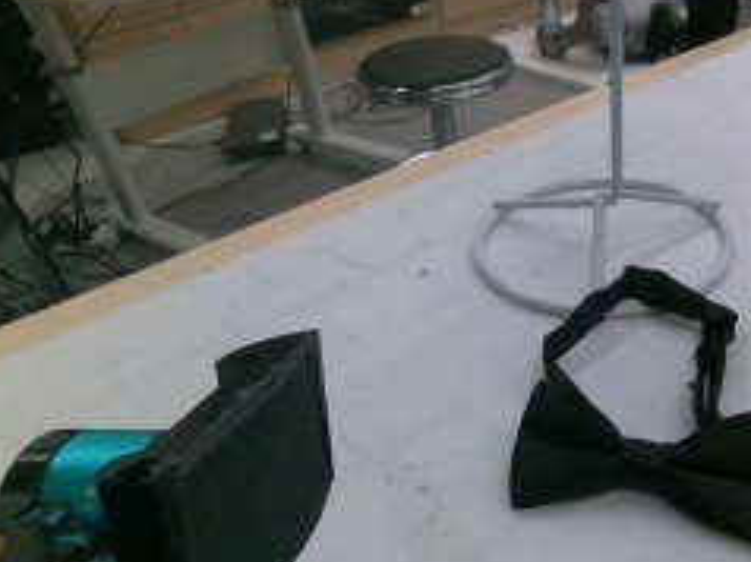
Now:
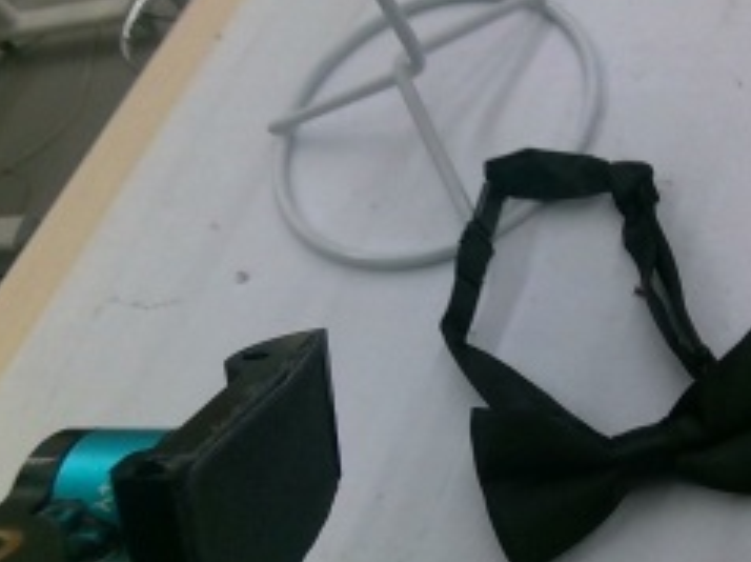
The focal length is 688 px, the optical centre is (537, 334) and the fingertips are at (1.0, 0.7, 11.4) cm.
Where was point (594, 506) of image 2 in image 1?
[591, 479]
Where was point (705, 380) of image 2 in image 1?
[709, 429]
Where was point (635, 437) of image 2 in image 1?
[644, 444]
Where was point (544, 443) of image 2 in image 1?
[575, 420]
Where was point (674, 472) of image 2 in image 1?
[661, 478]
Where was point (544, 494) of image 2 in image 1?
[558, 454]
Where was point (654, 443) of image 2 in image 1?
[656, 451]
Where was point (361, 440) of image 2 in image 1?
[447, 387]
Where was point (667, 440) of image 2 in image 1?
[666, 453]
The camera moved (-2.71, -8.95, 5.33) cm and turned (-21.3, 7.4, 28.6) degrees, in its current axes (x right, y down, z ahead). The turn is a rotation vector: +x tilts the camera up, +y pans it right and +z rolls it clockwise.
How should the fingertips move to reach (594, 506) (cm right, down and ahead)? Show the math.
In image 1: (591, 479)
Lens distortion: small
Corrected for the turn = (591, 479) rotated by (21.3, -7.4, -28.6) degrees = (504, 209)
Parallax in y = 209 - 506 = -297 px
Pixels from centre = 209 - 334 = -125 px
Depth = (focal length * move down - pixels from centre * move ahead) / parallax = (688 * (-8.95) - (-125) * 5.33) / (-297) = (-6157.6 - (-666.25)) / (-297) = -5491.35 / (-297) = 18.5 cm
Right of the camera = (x - centre x) * depth / focal length = (594 - 537) * 18.5 / 688 = 1.5 cm
Down from the camera = (y - centre y) * depth / focal length = (506 - 334) * 18.5 / 688 = 4.6 cm
Offset = (right, down, depth) - fingertips = (1.5, 4.6, 18.5) - (1.0, 0.7, 11.4) = (0.5, 3.9, 7.1) cm
Between the fingers? no
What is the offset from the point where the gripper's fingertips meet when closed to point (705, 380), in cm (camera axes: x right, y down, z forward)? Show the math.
In image 1: (709, 429)
Lens distortion: small
Corrected for the turn = (709, 429) rotated by (21.3, -7.4, -28.6) degrees = (585, 106)
Parallax in y = 106 - 380 = -274 px
Pixels from centre = 106 - 334 = -228 px
Depth = (focal length * move down - pixels from centre * move ahead) / parallax = (688 * (-8.95) - (-228) * 5.33) / (-274) = (-6157.6 - (-1215.24)) / (-274) = -4942.36 / (-274) = 18.0 cm
Right of the camera = (x - centre x) * depth / focal length = (705 - 537) * 18.0 / 688 = 4.4 cm
Down from the camera = (y - centre y) * depth / focal length = (380 - 334) * 18.0 / 688 = 1.2 cm
Offset = (right, down, depth) - fingertips = (4.4, 1.2, 18.0) - (1.0, 0.7, 11.4) = (3.4, 0.5, 6.6) cm
Between the fingers? no
